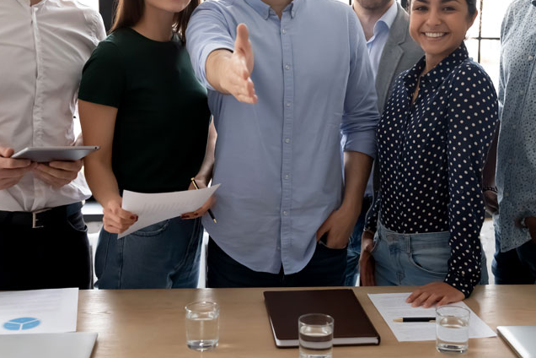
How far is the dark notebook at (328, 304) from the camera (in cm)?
152.0
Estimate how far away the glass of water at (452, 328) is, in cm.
135.9
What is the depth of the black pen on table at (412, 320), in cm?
151.6
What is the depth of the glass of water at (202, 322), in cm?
136.7
